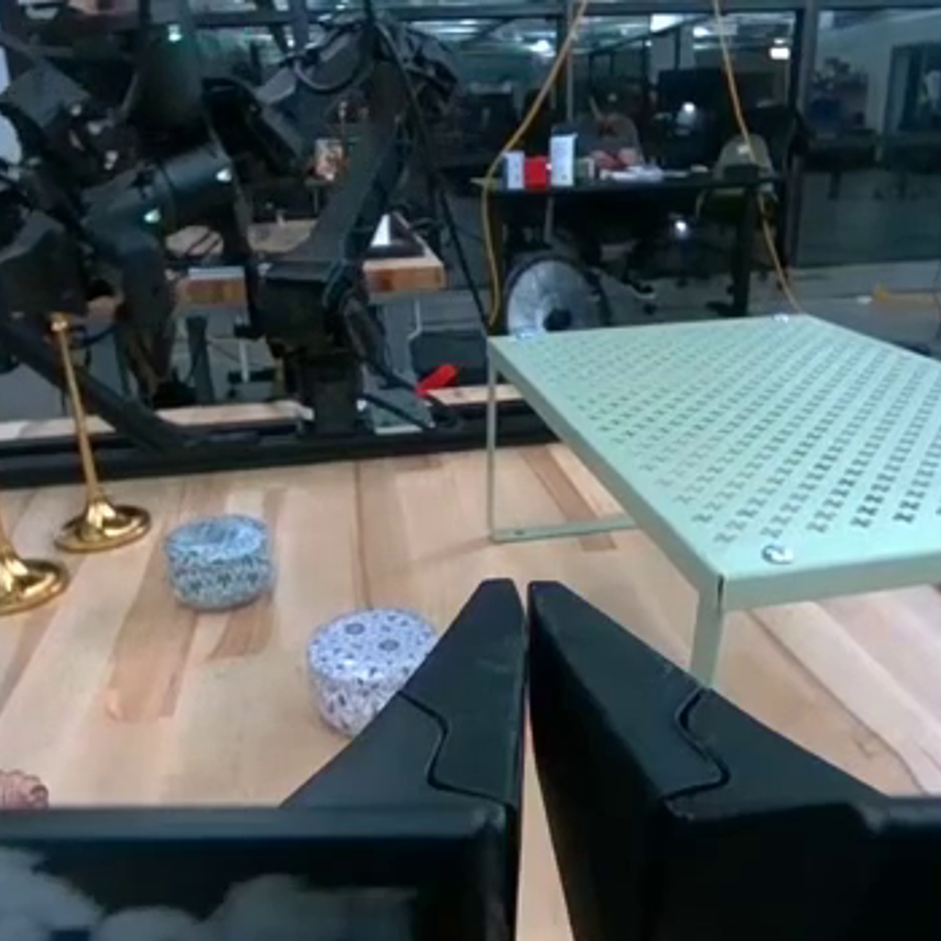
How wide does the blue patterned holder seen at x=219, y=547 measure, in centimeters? 5.8
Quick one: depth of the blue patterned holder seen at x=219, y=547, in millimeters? 512
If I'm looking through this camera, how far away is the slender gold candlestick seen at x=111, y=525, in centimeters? 62.5
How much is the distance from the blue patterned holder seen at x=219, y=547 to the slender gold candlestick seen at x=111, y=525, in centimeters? 15.6
